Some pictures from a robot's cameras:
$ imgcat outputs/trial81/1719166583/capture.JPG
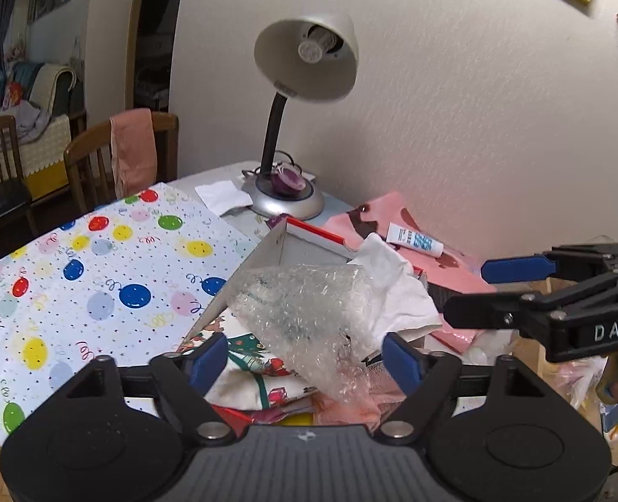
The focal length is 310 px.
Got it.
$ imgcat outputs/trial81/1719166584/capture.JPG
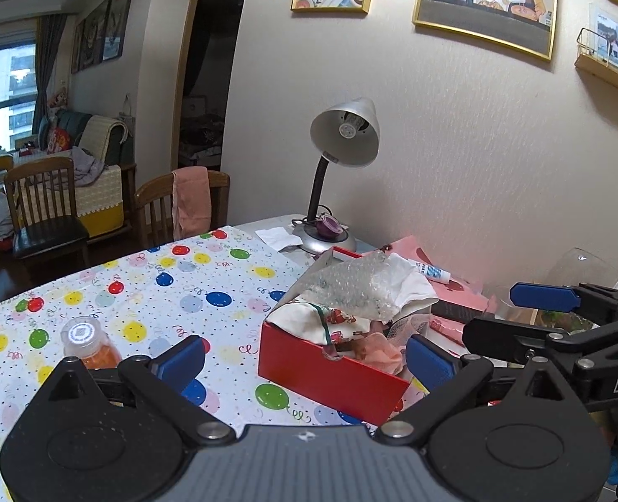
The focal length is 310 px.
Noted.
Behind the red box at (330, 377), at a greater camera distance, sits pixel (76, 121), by 1781 millimetres.
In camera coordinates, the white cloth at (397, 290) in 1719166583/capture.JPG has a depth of 291 millimetres.
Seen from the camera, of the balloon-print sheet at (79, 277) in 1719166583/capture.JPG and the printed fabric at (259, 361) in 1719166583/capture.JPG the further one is the balloon-print sheet.
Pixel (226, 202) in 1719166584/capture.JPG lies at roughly 1308 millimetres from the camera.
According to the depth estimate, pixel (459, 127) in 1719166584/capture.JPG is 688 millimetres from the camera.
